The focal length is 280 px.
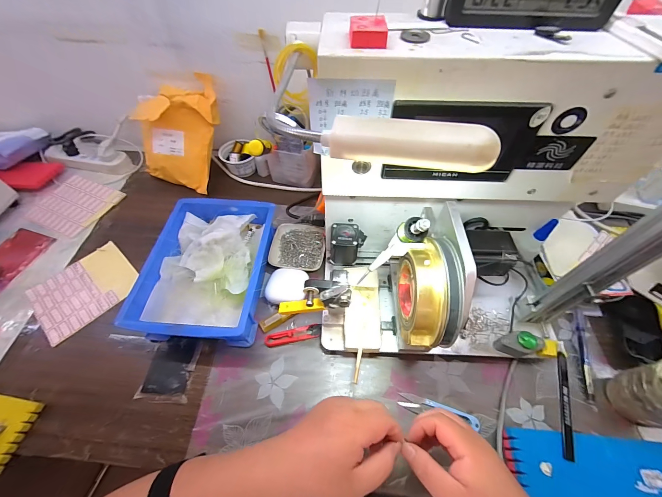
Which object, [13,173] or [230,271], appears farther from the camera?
[13,173]

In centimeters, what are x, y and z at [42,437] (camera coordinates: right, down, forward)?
(-39.3, 25.7, 38.0)

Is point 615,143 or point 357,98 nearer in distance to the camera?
point 357,98

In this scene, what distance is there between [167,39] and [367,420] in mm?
656

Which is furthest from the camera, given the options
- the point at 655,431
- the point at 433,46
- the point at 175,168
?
the point at 175,168

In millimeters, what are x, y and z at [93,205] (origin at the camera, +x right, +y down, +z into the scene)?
(-546, -100, 642)

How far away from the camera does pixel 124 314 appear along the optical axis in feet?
1.313

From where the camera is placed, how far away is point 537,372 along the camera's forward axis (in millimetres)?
411

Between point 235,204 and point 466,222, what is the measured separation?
39.8 cm

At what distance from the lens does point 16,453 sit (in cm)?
36.5

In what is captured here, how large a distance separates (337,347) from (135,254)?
447 mm

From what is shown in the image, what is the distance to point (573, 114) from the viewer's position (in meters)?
0.252

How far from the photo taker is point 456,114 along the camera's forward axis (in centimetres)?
25.4

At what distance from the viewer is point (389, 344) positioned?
0.407 metres

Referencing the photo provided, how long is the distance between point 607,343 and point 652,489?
0.185 m

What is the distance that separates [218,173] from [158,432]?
492 mm

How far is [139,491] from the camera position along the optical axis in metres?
0.259

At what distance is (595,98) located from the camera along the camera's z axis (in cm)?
23.9

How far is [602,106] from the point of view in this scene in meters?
0.244

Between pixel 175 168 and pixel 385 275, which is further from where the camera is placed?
pixel 175 168

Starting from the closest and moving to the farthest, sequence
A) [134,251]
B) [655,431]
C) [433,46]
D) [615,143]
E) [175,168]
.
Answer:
[433,46] → [615,143] → [655,431] → [134,251] → [175,168]

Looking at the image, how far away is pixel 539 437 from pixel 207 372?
45.0 centimetres

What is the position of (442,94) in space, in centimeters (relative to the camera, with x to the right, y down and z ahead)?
(9.6, -13.3, 24.0)
